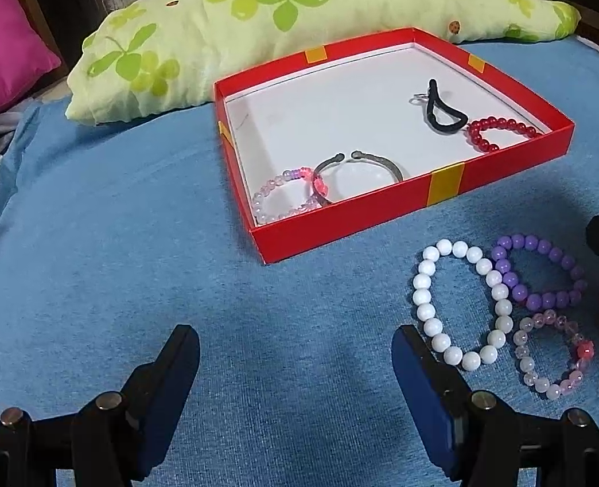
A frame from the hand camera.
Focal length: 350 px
Question: Estimate the distance from the camera to the green floral pillow near 305,18.
a) 19.3 cm
b) 33.8 cm
Answer: b)

Question: Estimate the distance from the camera to the spot at 303,369.
a) 4.3 cm
b) 16.2 cm
c) 10.4 cm
d) 6.7 cm
Answer: b)

Question: Estimate the distance from the camera to the spot at 501,176.
a) 45.1 cm
b) 4.4 cm
c) 9.5 cm
d) 20.7 cm
Answer: d)

Question: Estimate the distance from the camera to the red tray near 399,199.
a) 41.4 cm
b) 9.2 cm
c) 19.5 cm
d) 87.7 cm
Answer: c)

Question: Estimate the distance from the camera to the spot at 131,357.
a) 34.7 cm
b) 18.2 cm
c) 66.2 cm
d) 9.5 cm
Answer: b)

Question: Estimate the distance from the camera to the spot at 339,96.
a) 31.3 cm
b) 81.5 cm
c) 50.5 cm
Answer: a)

